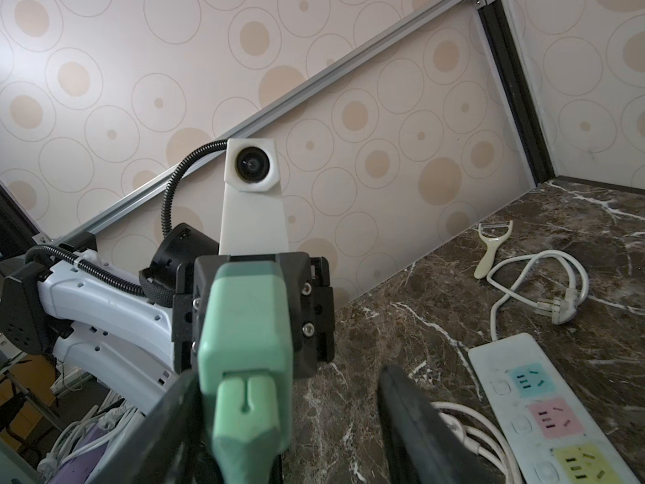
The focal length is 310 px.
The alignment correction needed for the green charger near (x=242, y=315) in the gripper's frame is 13mm to the left and 21mm up.
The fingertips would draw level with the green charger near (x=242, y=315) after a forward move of 5mm.
